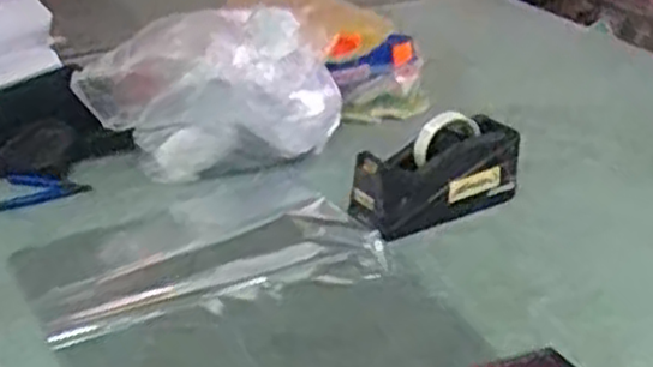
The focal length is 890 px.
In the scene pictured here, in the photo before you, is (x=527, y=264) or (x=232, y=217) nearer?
(x=527, y=264)

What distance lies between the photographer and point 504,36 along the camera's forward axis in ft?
5.677

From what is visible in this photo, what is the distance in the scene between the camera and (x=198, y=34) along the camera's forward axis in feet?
3.964

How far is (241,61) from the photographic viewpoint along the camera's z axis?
1.177m

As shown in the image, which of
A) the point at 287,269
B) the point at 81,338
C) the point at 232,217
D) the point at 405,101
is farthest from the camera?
the point at 405,101

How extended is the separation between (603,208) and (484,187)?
140 millimetres

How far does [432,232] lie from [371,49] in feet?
1.664

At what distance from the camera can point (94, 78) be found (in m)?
1.259

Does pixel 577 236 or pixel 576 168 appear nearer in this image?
pixel 577 236

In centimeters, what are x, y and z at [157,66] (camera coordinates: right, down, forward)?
(-24.1, -16.7, 126.8)

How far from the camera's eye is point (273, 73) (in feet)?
4.021

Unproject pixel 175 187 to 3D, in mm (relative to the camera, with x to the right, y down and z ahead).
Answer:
(-215, 6, 1262)

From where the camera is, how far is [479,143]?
1129mm

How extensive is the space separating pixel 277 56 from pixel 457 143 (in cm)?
30.9

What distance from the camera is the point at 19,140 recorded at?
134.7 cm

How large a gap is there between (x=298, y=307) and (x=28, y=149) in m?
0.599

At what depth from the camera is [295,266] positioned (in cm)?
103.0

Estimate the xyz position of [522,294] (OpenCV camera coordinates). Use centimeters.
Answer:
(20.5, 11.7, 95.0)

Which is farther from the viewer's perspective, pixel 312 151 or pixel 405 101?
pixel 405 101

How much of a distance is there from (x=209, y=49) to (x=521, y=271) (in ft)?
1.607

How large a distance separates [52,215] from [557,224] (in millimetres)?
658

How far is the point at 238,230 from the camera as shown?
3.655 ft

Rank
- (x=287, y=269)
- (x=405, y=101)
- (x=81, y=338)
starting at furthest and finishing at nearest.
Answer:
(x=405, y=101) → (x=287, y=269) → (x=81, y=338)
